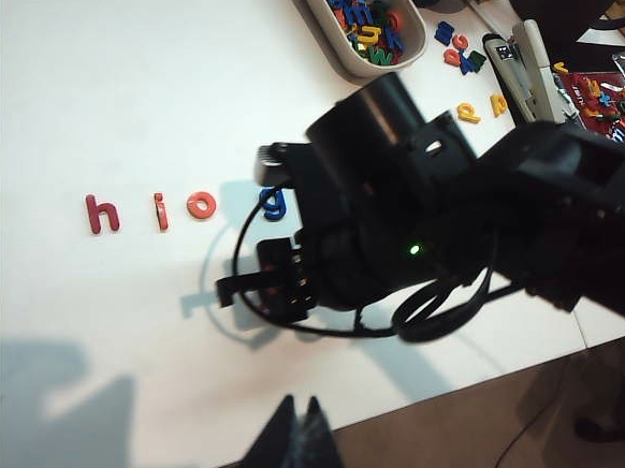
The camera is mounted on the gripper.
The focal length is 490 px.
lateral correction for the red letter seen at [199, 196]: left
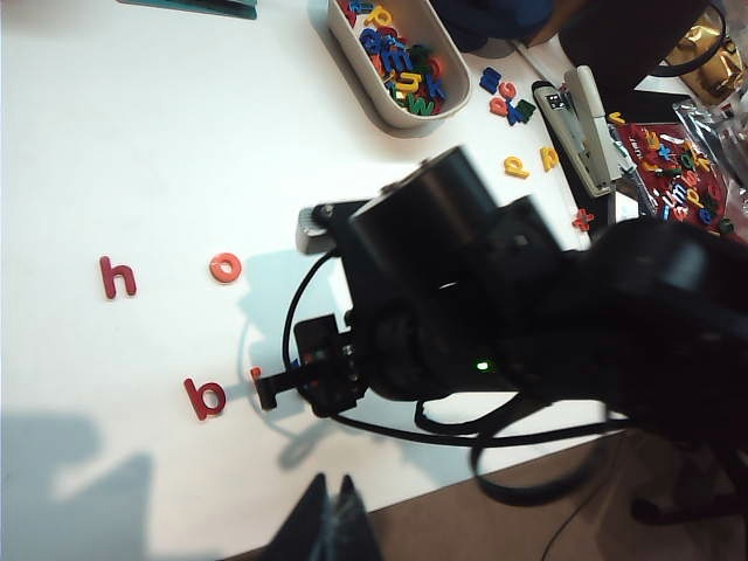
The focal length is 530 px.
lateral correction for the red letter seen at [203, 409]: left
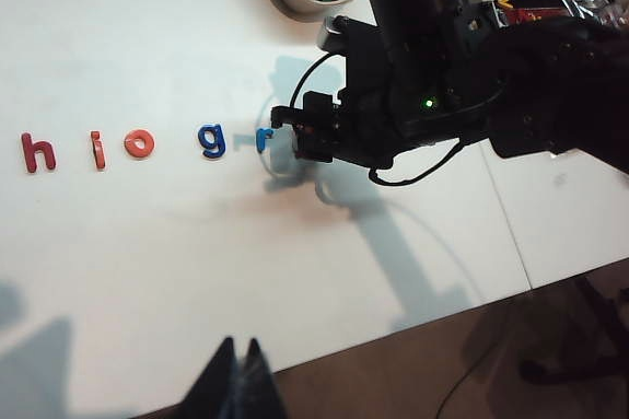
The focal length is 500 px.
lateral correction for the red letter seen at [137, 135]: left
